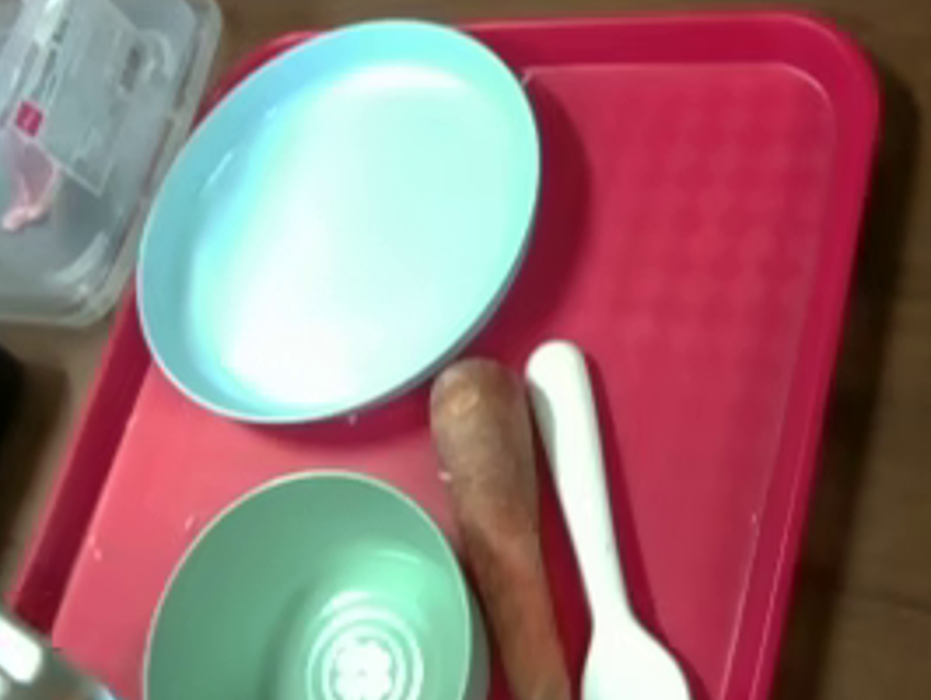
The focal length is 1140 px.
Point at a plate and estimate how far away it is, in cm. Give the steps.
Position in the image: (348, 201)
Opposite edges: (179, 385), (501, 64)
Apparent size = √((501 − 179)² + (385 − 64)²) = 455 px
Real size ≈ 18.4 cm
Depth = focal length × real size ÷ apparent size = 1140 × 18.4 ÷ 455 = 46.1 cm
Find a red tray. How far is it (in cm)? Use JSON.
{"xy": [705, 106], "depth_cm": 42.7}
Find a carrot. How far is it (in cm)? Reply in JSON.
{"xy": [481, 404], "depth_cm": 38.2}
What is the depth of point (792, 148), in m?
0.404
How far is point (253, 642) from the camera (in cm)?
40.5
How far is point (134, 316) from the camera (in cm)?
49.8
